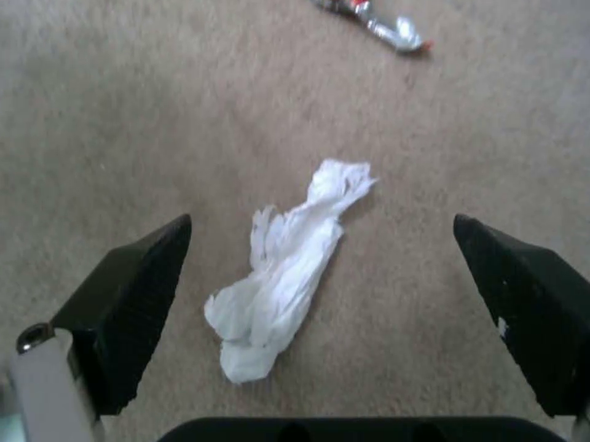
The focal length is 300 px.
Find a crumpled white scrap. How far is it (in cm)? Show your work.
Location: (283, 276)
Edges: (250, 245), (318, 283)
Size in the image = √((318 − 250)² + (283 − 245)²) = 78 px
True size ≈ 4.3 cm
Depth = focal length × true size ÷ size in the image = 300 × 4.3 ÷ 78 = 16.5 cm
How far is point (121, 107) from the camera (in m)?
0.218
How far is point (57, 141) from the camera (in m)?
0.211
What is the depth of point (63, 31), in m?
0.239
